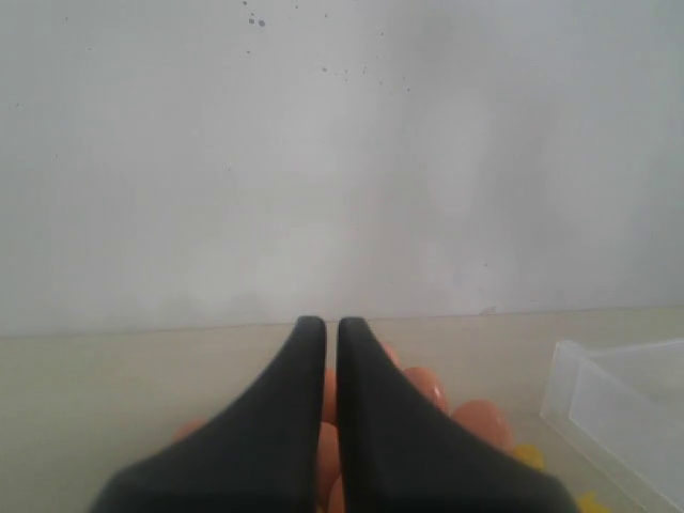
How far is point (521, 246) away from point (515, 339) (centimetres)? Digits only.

11.1

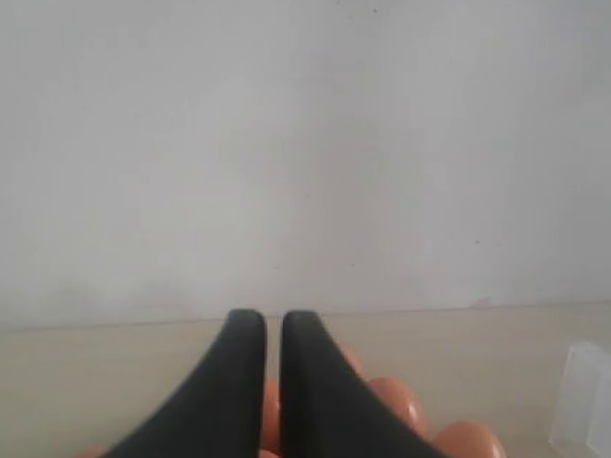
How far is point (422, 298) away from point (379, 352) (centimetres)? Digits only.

9.4

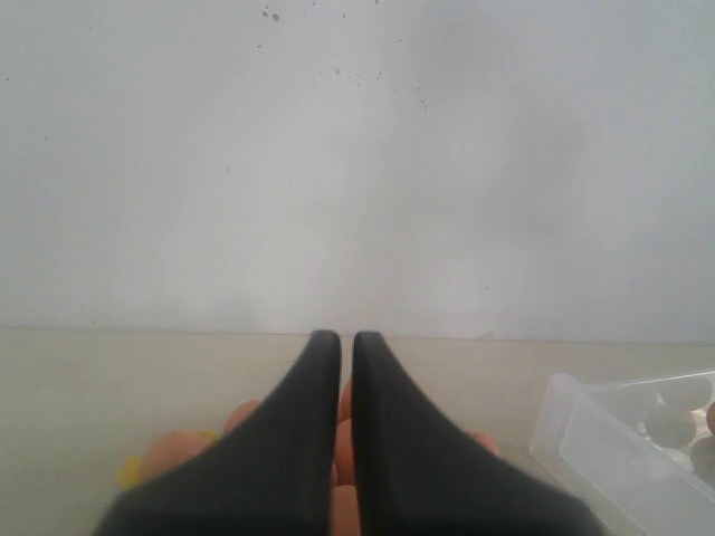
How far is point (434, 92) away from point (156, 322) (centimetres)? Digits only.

36.6

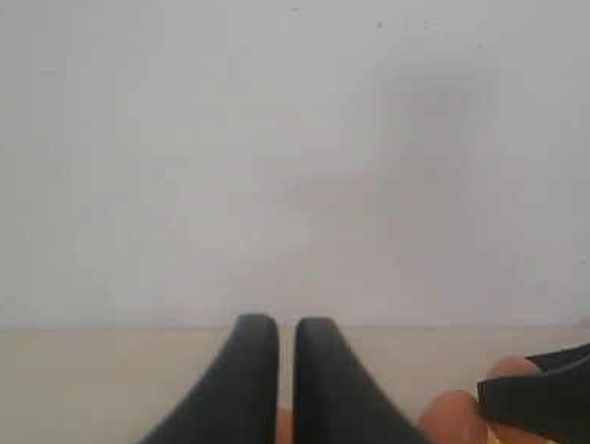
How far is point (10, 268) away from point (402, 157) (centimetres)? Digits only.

36.3

